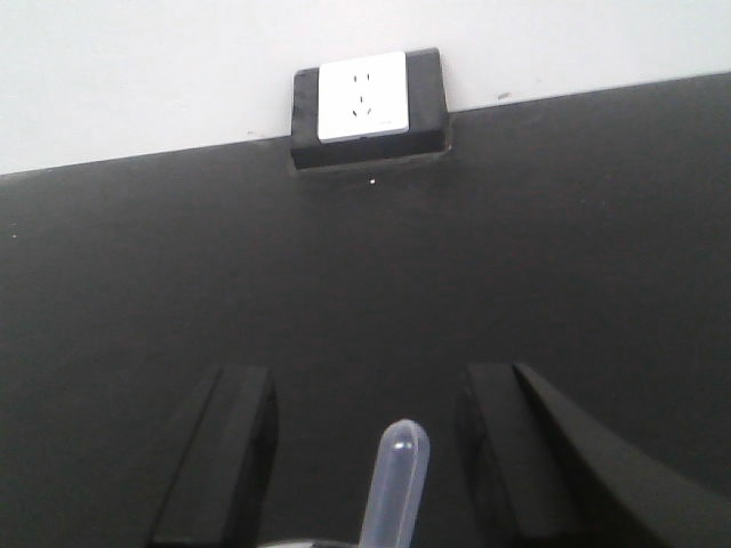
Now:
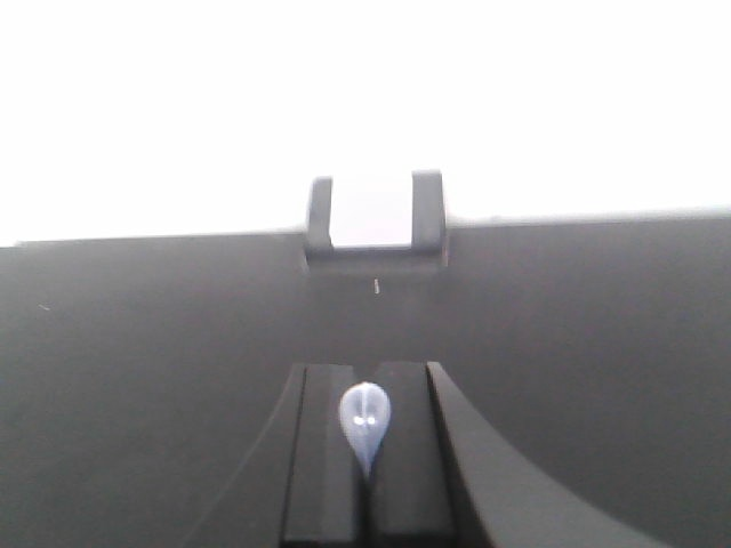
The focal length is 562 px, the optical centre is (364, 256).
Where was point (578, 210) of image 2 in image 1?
[597, 76]
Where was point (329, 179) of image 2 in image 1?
[314, 71]
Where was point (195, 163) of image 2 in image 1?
[161, 65]
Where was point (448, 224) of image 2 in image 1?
[449, 107]
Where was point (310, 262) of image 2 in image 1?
[297, 163]
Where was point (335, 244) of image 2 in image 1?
[322, 138]
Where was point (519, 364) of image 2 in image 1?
[537, 239]
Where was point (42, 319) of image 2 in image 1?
[13, 246]
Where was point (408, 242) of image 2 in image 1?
[404, 126]
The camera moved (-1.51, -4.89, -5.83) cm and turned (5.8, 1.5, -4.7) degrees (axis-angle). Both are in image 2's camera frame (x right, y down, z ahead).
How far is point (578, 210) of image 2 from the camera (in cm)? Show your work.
Match in image 1: (597, 76)
Lens distortion: small
Corrected for the turn = (597, 76) rotated by (-5.8, -1.5, 4.7) degrees = (586, 157)
Shift in y = 157 − 210 = -53 px
Pixels from centre = 157 − 256 = -99 px
Depth = (focal length × move down − pixels from centre × move ahead) ÷ shift = (562 × (-4.89) − (-99) × (-5.83)) ÷ (-53) = (-2748.18 − 577.17) ÷ (-53) = -3325.35 ÷ (-53) = 62.7 cm
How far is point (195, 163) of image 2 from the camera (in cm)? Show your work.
Match in image 1: (161, 65)
Lens distortion: small
Corrected for the turn = (161, 65) rotated by (-5.8, -1.5, 4.7) degrees = (164, 109)
Shift in y = 109 − 163 = -54 px
Pixels from centre = 109 − 256 = -147 px
Depth = (focal length × move down − pixels from centre × move ahead) ÷ shift = (562 × (-4.89) − (-147) × (-5.83)) ÷ (-54) = (-2748.18 − 857.01) ÷ (-54) = -3605.19 ÷ (-54) = 66.8 cm
